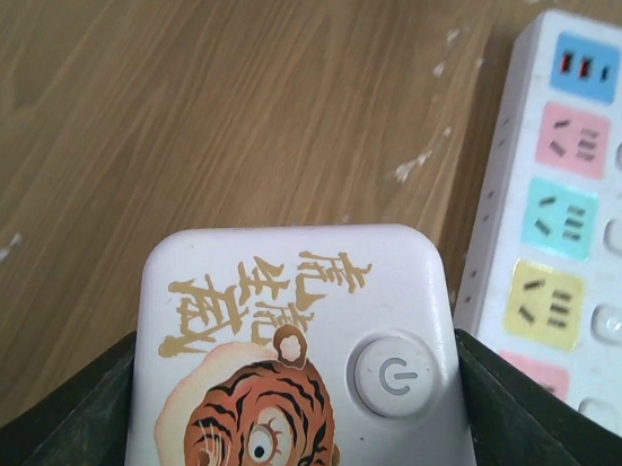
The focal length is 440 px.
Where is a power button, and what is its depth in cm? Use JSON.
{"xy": [392, 372], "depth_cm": 7.3}
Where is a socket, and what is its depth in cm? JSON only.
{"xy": [570, 218], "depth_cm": 21.0}
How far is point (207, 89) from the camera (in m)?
0.252
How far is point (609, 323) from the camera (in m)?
0.199
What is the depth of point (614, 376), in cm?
19.4
